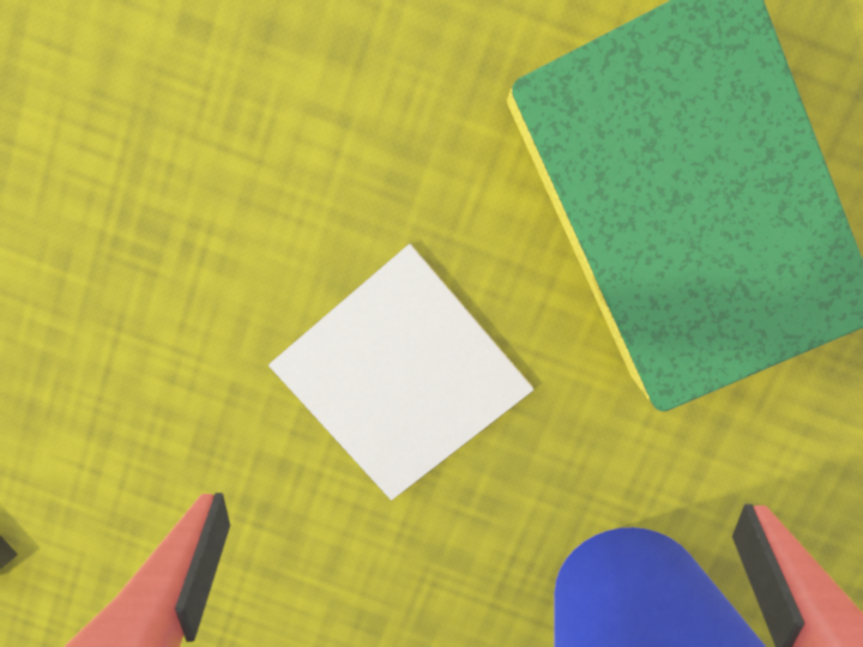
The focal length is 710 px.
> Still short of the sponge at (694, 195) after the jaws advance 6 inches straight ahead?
no
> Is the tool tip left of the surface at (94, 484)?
no
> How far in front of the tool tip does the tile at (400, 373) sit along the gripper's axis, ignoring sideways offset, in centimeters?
9.6 centimeters from the fingertips.
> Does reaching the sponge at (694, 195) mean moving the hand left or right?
My answer: right.
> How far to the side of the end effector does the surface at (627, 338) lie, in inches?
1.8 inches right to line up with the surface at (627, 338).
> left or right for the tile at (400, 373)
My answer: left.
